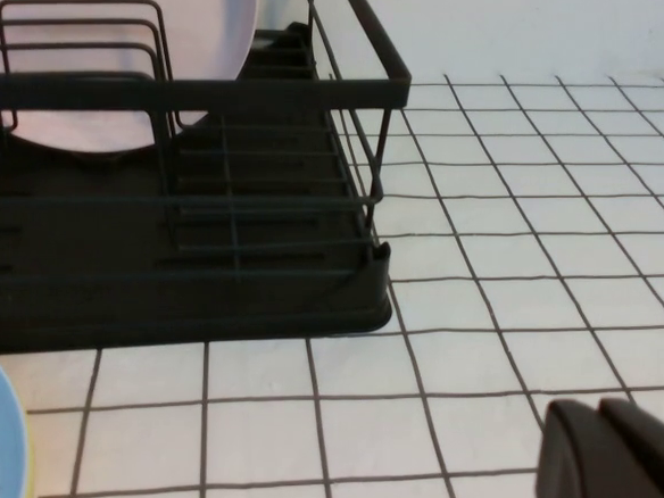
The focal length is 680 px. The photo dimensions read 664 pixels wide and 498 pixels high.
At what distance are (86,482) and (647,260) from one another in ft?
1.036

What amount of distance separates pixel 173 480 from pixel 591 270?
0.252 metres

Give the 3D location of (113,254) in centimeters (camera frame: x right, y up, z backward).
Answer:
(-11.1, -0.3, -34.5)

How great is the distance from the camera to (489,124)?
50.5 centimetres

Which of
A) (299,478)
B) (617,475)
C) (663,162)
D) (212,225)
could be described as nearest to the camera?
(617,475)

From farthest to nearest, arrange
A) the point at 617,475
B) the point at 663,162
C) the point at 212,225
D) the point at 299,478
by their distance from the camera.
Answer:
1. the point at 663,162
2. the point at 212,225
3. the point at 299,478
4. the point at 617,475

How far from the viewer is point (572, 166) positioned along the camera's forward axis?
1.551ft

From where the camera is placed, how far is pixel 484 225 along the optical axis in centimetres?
40.9

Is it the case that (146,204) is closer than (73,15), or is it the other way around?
(146,204)

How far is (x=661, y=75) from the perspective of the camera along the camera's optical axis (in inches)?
23.50

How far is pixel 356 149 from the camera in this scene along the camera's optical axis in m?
0.460

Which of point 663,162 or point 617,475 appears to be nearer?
point 617,475

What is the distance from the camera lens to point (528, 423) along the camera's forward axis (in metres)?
0.302

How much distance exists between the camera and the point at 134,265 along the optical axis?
13.39 inches

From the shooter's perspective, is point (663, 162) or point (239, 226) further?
point (663, 162)

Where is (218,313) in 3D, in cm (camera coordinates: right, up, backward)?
(-5.3, -3.0, -31.9)

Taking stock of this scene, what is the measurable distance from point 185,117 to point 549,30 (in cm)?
31.3

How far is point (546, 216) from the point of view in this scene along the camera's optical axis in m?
0.423

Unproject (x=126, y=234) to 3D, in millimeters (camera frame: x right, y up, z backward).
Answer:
(-107, 7, -356)

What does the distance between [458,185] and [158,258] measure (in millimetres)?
197

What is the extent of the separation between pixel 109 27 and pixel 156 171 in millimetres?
84

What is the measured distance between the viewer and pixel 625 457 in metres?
0.093

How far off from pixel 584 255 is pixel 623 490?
13.06 inches
